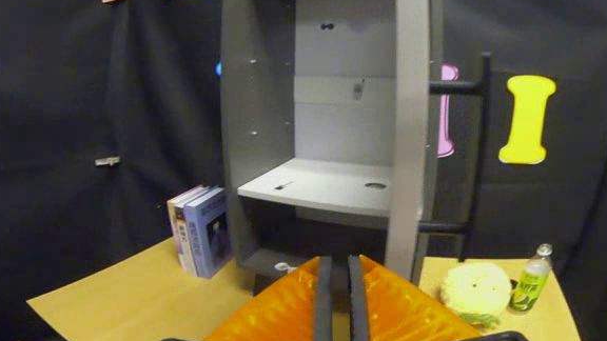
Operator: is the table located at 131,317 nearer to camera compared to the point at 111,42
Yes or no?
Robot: yes
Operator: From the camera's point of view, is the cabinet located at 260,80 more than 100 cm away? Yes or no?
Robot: no
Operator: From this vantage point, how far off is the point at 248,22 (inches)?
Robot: approx. 22.8 in
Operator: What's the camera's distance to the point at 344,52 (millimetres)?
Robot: approx. 736 mm
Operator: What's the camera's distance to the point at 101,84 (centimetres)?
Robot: approx. 99.5 cm
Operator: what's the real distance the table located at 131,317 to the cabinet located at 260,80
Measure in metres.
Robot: approx. 0.644 m
